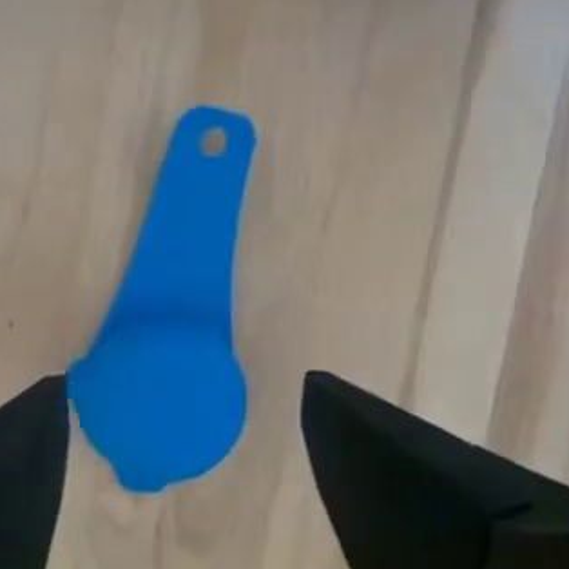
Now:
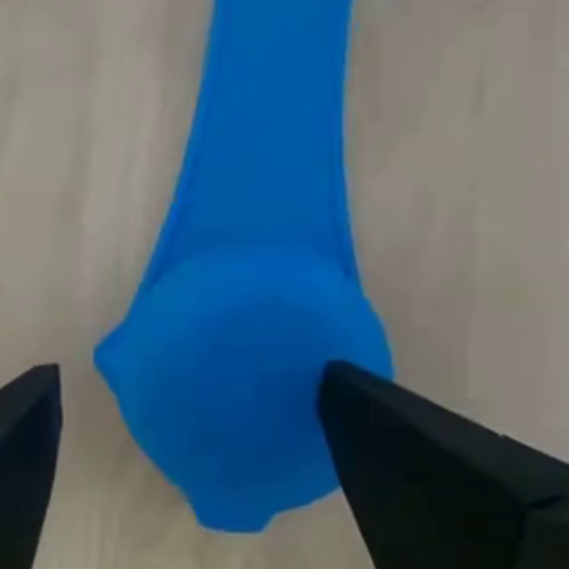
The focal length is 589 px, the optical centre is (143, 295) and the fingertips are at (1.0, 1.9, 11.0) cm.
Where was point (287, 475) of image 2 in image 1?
[184, 458]
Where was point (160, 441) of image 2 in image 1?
[104, 434]
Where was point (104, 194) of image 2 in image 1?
[90, 259]
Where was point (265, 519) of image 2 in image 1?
[163, 484]
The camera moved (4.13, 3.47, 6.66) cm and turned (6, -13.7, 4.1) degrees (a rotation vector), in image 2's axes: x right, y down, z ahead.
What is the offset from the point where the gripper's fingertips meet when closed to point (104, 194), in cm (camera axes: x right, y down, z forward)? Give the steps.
In image 1: (90, 259)
Lens distortion: small
With the camera's turn undone = (90, 259) rotated by (-6, 13.7, -4.1) degrees = (231, 320)
Disparity in x = 231 - 104 = 127 px
Pixels from centre = 231 - 143 = 88 px
Depth = (focal length * move right - pixels from centre * move ahead) / disparity = (589 * 4.13 - 88 * 6.66) / 127 = (2432.57 - 586.08) / 127 = 1846.49 / 127 = 14.5 cm
Right of the camera = (x - centre x) * depth / focal length = (104 - 143) * 14.5 / 589 = -1.0 cm
Down from the camera = (y - centre y) * depth / focal length = (194 - 295) * 14.5 / 589 = -2.5 cm
Offset = (right, down, depth) - fingertips = (-1.0, -2.5, 14.5) - (1.0, 1.9, 11.0) = (-2.0, -4.4, 3.5) cm
Between the fingers? no
